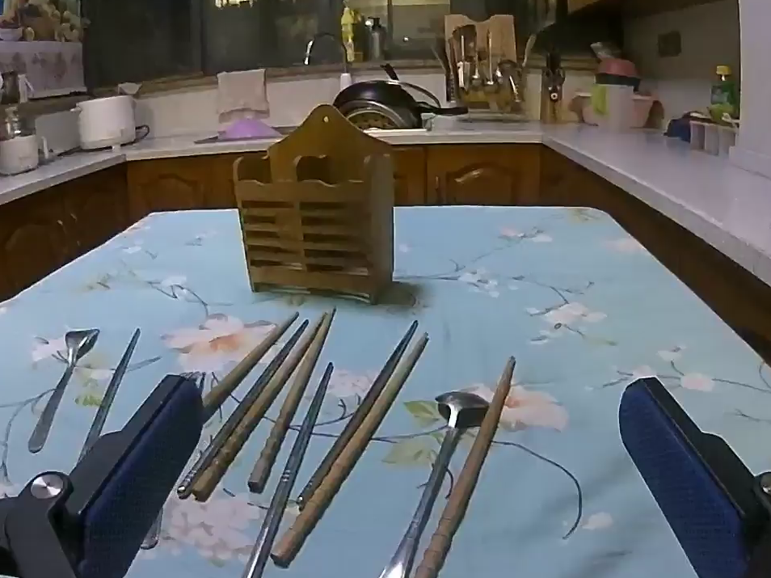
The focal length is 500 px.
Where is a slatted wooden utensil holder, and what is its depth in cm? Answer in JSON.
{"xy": [316, 200], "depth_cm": 45.4}
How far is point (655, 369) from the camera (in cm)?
32.4
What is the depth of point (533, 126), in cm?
162.9
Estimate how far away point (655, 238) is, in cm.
68.7
